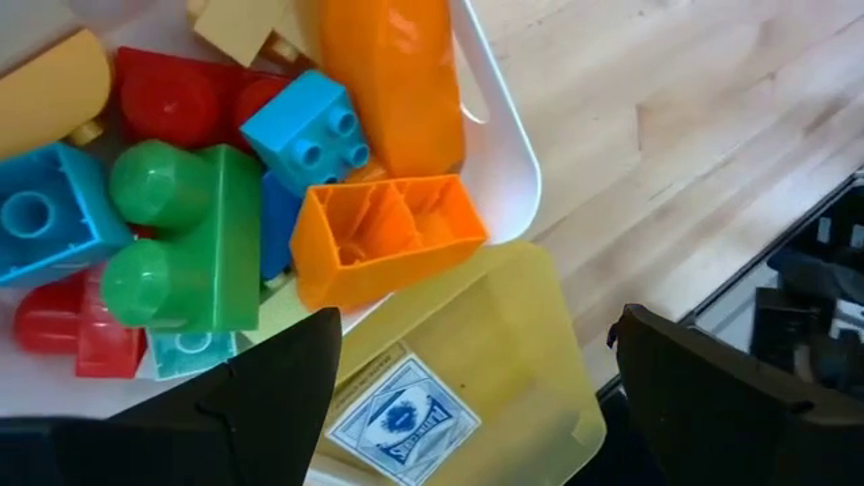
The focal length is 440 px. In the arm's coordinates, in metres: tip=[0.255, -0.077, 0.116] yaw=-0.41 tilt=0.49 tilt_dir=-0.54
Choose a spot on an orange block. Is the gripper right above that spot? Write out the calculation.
Orange block: at (385, 231)
Spot straight below the gripper: (381, 236)
Gap right in the picture ≈ 0.003 m
Gap up in the picture ≈ 0.000 m
Picture right, in the arm's axes = (cos(yaw), sin(yaw)) = (cos(-0.41), sin(-0.41)) = (0.917, -0.399)
Picture up, in the arm's axes = (-sin(yaw), cos(yaw)) = (0.399, 0.917)
Move = gap right × picture right + gap up × picture up = 0.003 × (0.917, -0.399) + 0.000 × (0.399, 0.917) = (0.003, -0.001) m
Target = tip + move = (0.255, -0.077) + (0.003, -0.001) = (0.258, -0.078) m
Distance to move = √(0.003² + (-0.001)²) = 0.003 m
Lined up (within 0.02 m)? 0.003 < 0.02, so yes
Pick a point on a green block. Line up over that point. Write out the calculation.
Green block: at (181, 277)
Spot straight below the gripper: (381, 236)
Gap right in the picture ≈ -0.066 m
Gap up in the picture ≈ 0.000 m
Picture right, in the arm's axes = (cos(yaw), sin(yaw)) = (cos(-0.41), sin(-0.41)) = (0.917, -0.399)
Picture up, in the arm's axes = (-sin(yaw), cos(yaw)) = (0.399, 0.917)
Move = gap right × picture right + gap up × picture up = -0.066 × (0.917, -0.399) + 0.000 × (0.399, 0.917) = (-0.061, 0.026) m
Target = tip + move = (0.255, -0.077) + (-0.061, 0.026) = (0.194, -0.051) m
Distance to move = √((-0.061)² + 0.026²) = 0.066 m
Lined up already (within 0.02 m)? 0.066 ≥ 0.02, so no
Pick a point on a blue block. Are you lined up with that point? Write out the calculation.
Blue block: at (64, 230)
Spot straight below the gripper: (381, 236)
Gap right in the picture ≈ -0.092 m
Gap up in the picture ≈ 0.017 m
Picture right, in the arm's axes = (cos(yaw), sin(yaw)) = (cos(-0.41), sin(-0.41)) = (0.917, -0.399)
Picture up, in the arm's axes = (-sin(yaw), cos(yaw)) = (0.399, 0.917)
Move = gap right × picture right + gap up × picture up = -0.092 × (0.917, -0.399) + 0.017 × (0.399, 0.917) = (-0.078, 0.052) m
Target = tip + move = (0.255, -0.077) + (-0.078, 0.052) = (0.177, -0.025) m
Distance to move = √((-0.078)² + 0.052²) = 0.094 m
Lined up (within 0.02 m)? 0.094 ≥ 0.02, so no
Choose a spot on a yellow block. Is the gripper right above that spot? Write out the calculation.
Yellow block: at (56, 92)
Spot straight below the gripper: (381, 236)
Gap right in the picture ≈ -0.088 m
Gap up in the picture ≈ 0.052 m
Picture right, in the arm's axes = (cos(yaw), sin(yaw)) = (cos(-0.41), sin(-0.41)) = (0.917, -0.399)
Picture up, in the arm's axes = (-sin(yaw), cos(yaw)) = (0.399, 0.917)
Move = gap right × picture right + gap up × picture up = -0.088 × (0.917, -0.399) + 0.052 × (0.399, 0.917) = (-0.060, 0.083) m
Target = tip + move = (0.255, -0.077) + (-0.060, 0.083) = (0.195, 0.006) m
Distance to move = √((-0.060)² + 0.083²) = 0.102 m
Lined up (within 0.02 m)? 0.102 ≥ 0.02, so no
